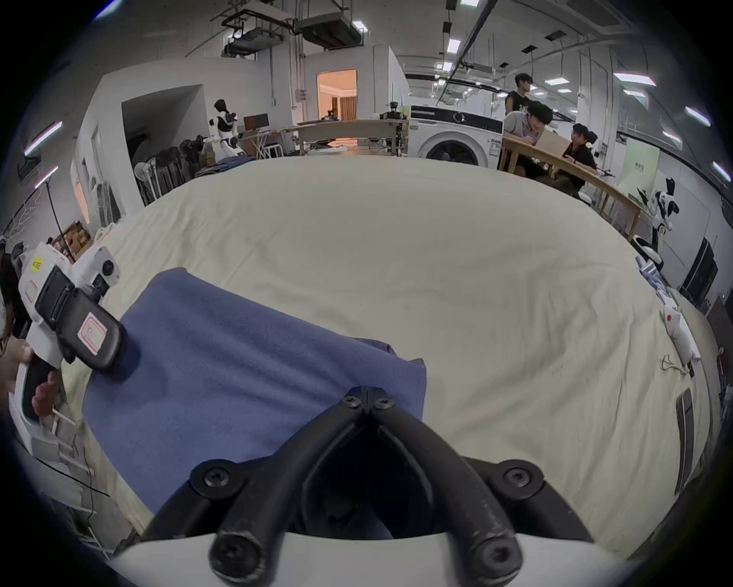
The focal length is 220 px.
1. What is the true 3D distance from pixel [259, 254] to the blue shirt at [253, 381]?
0.136 m
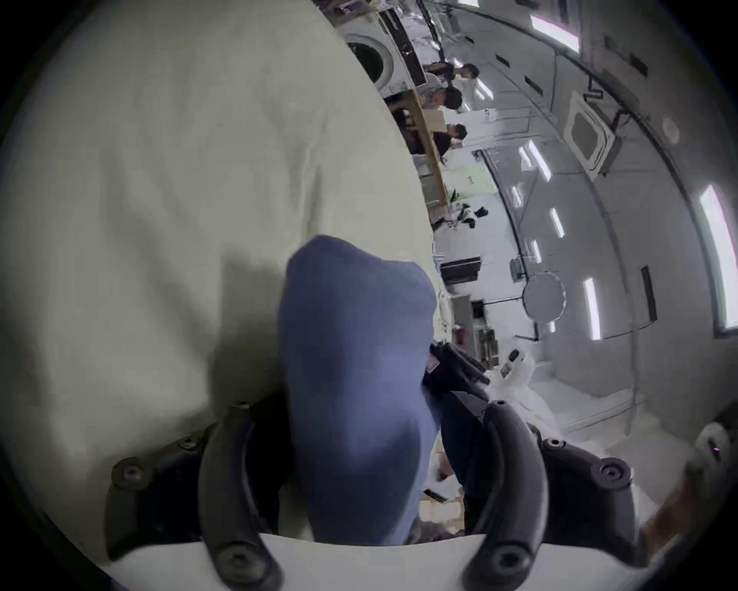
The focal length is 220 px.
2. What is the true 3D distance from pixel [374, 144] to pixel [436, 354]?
0.332 m
